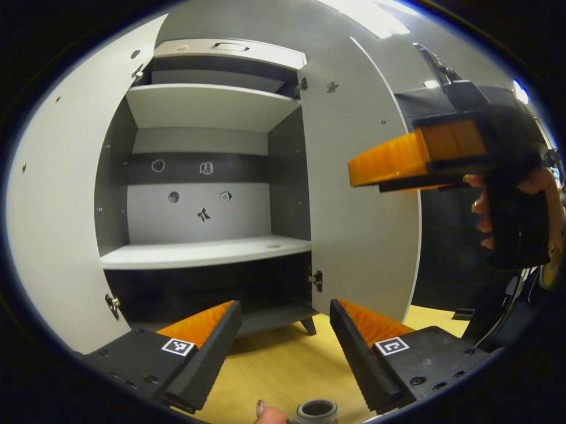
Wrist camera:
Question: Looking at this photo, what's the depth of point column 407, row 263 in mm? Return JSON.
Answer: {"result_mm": 235}

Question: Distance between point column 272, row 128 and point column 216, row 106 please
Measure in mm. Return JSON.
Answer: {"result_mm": 242}

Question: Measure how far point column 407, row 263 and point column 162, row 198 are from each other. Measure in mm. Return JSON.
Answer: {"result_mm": 661}

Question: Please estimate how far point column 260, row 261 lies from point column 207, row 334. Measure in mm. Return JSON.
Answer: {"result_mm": 570}

